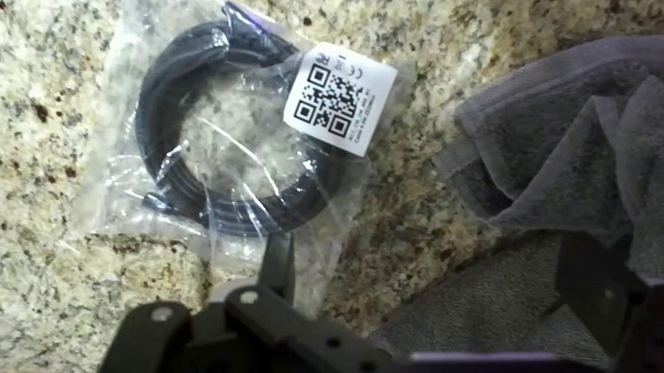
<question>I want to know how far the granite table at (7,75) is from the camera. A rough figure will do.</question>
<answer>~32 cm</answer>
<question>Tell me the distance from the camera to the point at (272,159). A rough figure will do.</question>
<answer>~32 cm</answer>
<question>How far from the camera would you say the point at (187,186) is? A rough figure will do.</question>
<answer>~33 cm</answer>
